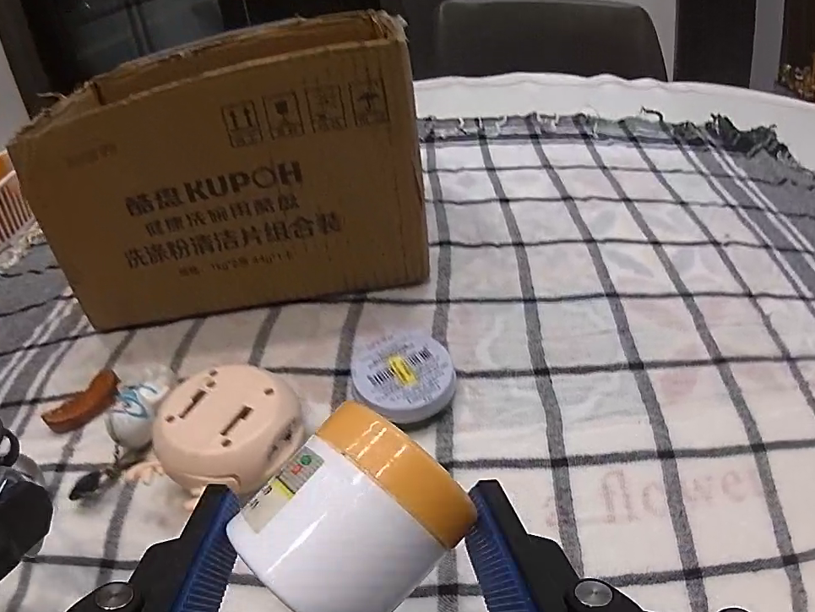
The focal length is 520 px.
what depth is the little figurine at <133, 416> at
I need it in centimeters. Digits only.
24.8
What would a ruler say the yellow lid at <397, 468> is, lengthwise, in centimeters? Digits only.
3.5
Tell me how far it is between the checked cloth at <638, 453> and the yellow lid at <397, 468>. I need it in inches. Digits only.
6.8
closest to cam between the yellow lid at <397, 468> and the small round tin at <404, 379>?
yellow lid
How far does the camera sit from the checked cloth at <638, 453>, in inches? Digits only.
8.3
